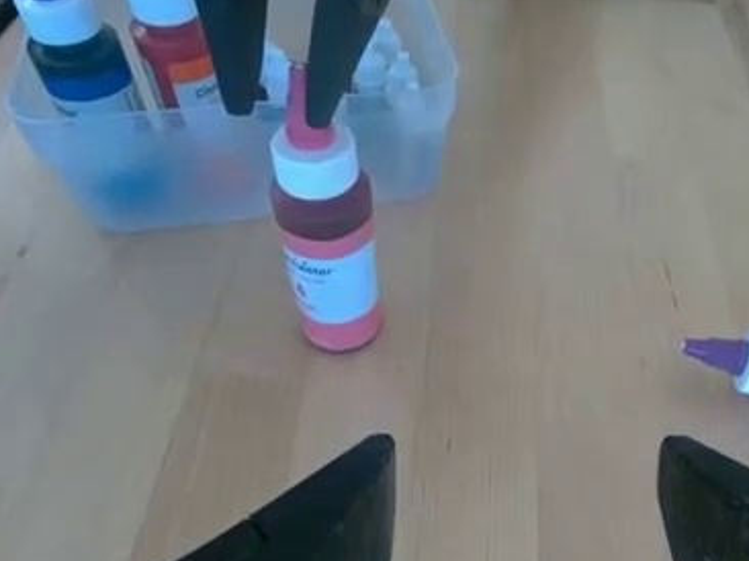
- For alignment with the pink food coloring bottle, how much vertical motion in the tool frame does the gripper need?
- Up by 1.1 in.
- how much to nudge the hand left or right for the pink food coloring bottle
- Left by 2.4 in.
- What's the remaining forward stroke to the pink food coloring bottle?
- 5.1 in.
